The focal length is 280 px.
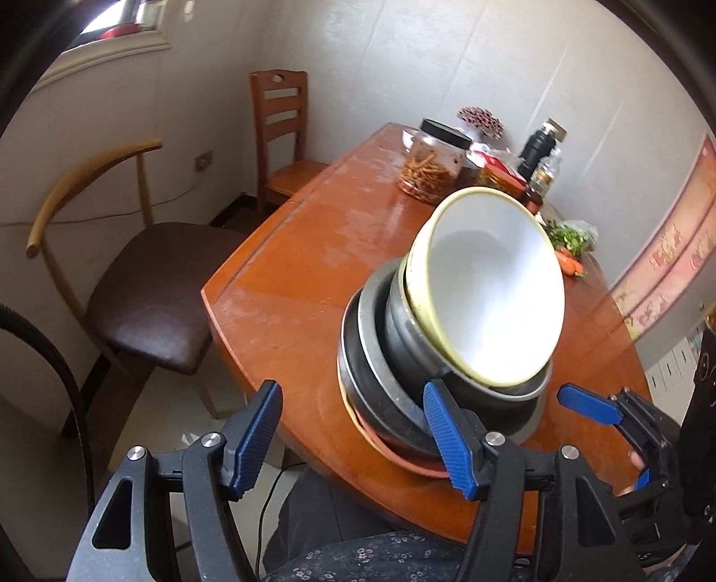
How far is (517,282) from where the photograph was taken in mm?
159

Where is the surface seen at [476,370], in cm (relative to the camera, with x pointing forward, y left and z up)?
(12.3, -5.9, -2.8)

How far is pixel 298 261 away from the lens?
0.263 m

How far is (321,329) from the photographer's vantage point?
21.9cm

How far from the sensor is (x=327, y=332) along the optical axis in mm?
219

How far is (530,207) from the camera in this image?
46.2 centimetres

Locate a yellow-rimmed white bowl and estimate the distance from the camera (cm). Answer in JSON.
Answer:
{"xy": [487, 291], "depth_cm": 16.0}

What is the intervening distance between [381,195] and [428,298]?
0.345 m

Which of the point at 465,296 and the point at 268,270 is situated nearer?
the point at 465,296

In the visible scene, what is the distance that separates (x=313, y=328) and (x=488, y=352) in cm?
13.3

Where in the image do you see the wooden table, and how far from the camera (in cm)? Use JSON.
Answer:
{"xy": [313, 250], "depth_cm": 27.7}

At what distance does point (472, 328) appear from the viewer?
0.150 meters

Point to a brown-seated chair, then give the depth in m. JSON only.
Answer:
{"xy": [148, 286], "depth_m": 0.530}

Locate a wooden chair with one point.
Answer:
[287, 134]

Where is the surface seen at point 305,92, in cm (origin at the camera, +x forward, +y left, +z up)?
(94.2, 22.8, 100.5)

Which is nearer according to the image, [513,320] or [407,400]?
[407,400]

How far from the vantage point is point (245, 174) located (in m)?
1.274

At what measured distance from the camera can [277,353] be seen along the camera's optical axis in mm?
195

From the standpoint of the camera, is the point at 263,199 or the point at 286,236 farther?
the point at 263,199

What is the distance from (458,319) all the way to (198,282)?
61.6 centimetres

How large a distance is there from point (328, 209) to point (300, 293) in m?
0.157
